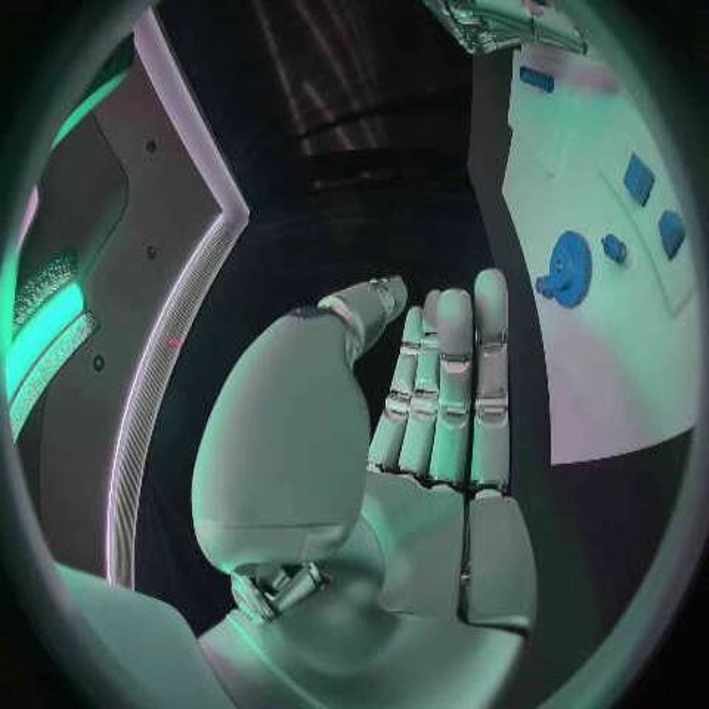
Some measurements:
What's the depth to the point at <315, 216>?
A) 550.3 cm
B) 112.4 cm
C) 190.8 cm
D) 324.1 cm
B)
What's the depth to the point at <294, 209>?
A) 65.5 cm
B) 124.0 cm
B)
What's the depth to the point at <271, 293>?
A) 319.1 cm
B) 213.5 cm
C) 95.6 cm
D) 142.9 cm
C)
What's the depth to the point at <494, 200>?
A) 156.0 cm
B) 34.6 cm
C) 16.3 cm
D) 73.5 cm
B)
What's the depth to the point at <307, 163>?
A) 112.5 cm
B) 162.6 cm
A)
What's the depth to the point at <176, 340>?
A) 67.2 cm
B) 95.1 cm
B)
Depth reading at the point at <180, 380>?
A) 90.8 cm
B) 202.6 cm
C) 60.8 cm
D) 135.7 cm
A)
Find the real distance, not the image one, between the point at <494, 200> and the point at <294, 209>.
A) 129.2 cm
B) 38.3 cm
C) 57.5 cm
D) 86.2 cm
A)
